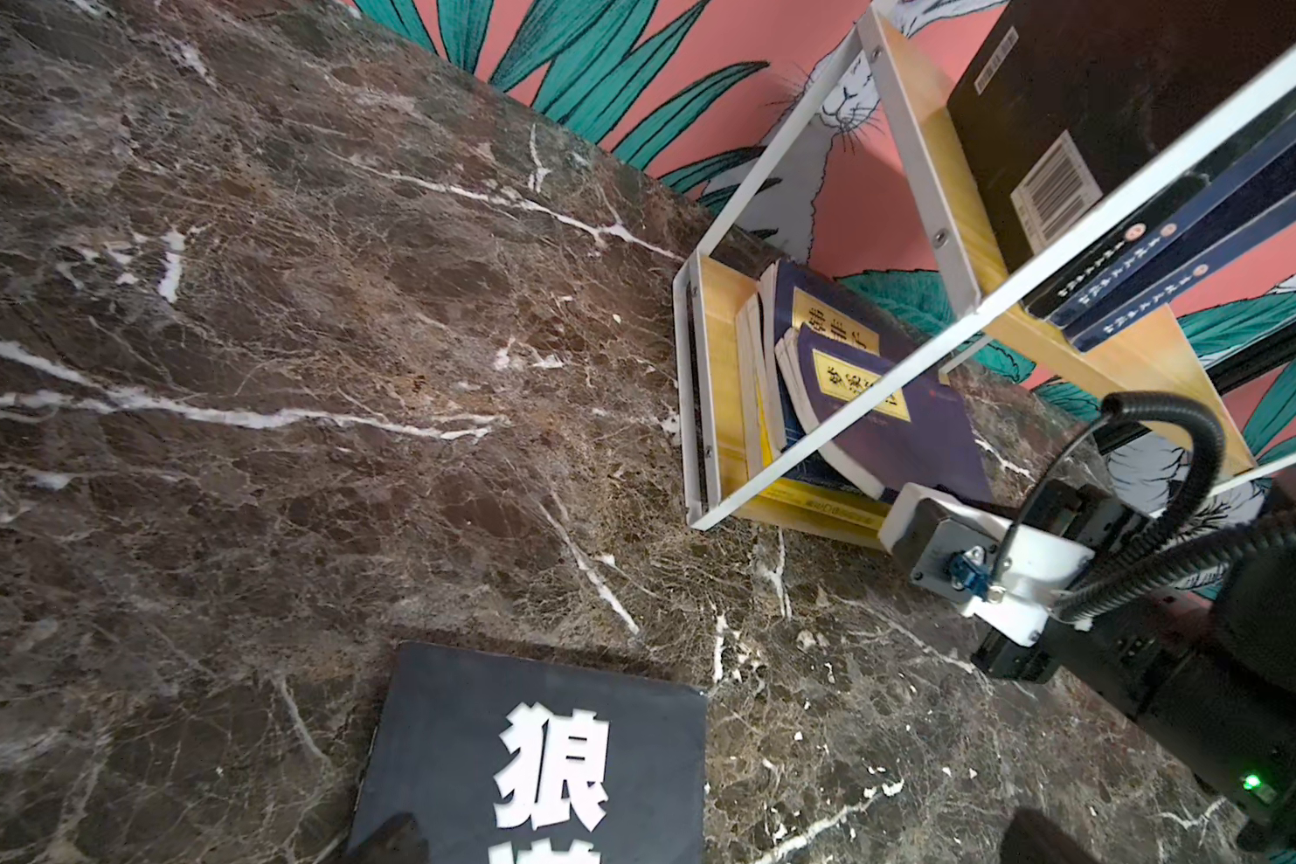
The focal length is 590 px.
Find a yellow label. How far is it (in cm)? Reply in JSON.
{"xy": [810, 311], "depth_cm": 38.9}
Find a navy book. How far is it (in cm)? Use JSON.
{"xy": [543, 766], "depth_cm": 25.4}
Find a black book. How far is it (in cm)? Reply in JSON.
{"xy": [1090, 81], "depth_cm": 22.9}
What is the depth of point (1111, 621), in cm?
26.2
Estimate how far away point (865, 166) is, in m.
0.537
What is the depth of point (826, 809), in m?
0.344
